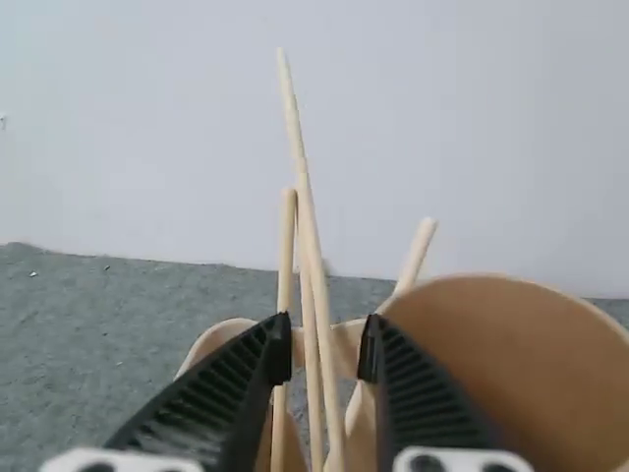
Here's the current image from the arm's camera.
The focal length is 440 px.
Question: Next: point 159,226 or point 167,82, which is closer to the camera?
Answer: Point 167,82 is nearer the lens.

Question: Next: point 419,160 or point 48,208, which is closer to the camera?
Answer: Point 419,160 is nearer the lens.

Question: Next: point 460,238 or point 318,46, which is closer to the camera?
Answer: Point 318,46 is nearer the lens.

Question: If I'm looking through this camera, how far away is point 156,228?
Answer: Maybe 53.7 centimetres.

Question: Not the pixel distance, the real one: how far is point 48,208 from point 419,160?
Answer: About 46.9 centimetres, straight-line.

Question: Estimate the distance that separates point 159,226 and point 318,46.
Answer: I get 29.6 centimetres.

Question: Estimate the real-world distance between point 460,238 and point 167,82.
Answer: Looks like 31.5 centimetres.

